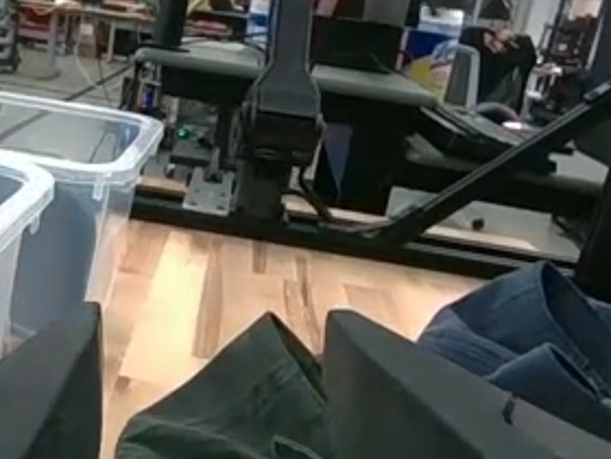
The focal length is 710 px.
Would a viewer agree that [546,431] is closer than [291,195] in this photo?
Yes

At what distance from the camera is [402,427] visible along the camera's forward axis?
0.084m

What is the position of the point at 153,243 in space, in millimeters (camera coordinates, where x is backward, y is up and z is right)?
(-692, -14, -152)

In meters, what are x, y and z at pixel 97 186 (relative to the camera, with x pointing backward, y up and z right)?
(-0.397, 0.025, -0.121)

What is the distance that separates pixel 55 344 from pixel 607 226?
793mm

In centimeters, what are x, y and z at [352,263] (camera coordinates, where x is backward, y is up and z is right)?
(-75.4, -3.4, 4.3)

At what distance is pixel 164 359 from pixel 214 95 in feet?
2.307

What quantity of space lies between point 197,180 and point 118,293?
307 millimetres

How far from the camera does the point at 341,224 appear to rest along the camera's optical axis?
810 mm

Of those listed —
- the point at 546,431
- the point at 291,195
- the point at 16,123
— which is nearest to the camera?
the point at 546,431

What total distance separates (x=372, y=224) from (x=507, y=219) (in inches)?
8.95

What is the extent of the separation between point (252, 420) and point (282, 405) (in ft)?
0.063

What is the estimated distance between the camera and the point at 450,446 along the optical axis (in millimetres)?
75

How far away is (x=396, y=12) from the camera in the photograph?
3.785 ft

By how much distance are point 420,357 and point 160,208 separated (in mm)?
688

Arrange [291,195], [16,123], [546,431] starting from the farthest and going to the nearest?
[291,195]
[16,123]
[546,431]

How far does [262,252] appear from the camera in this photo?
729 millimetres

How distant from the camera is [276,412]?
0.395 m

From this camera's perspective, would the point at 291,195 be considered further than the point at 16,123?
Yes

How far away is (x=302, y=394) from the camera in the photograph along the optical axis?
39.3 centimetres

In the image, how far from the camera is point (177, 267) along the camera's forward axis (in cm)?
64.3

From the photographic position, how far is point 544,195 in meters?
0.916
